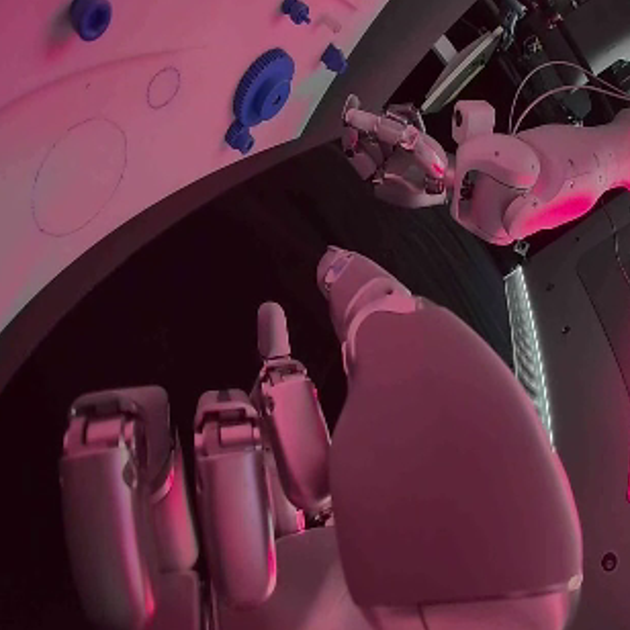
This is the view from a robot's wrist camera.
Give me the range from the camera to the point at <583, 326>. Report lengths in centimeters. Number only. 126.9
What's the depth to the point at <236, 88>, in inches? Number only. 7.9
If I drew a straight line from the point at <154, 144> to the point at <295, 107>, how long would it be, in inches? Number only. 7.9
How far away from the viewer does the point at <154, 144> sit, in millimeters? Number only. 170
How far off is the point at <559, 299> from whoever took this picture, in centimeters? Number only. 157.4
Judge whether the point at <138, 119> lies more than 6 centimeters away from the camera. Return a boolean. True
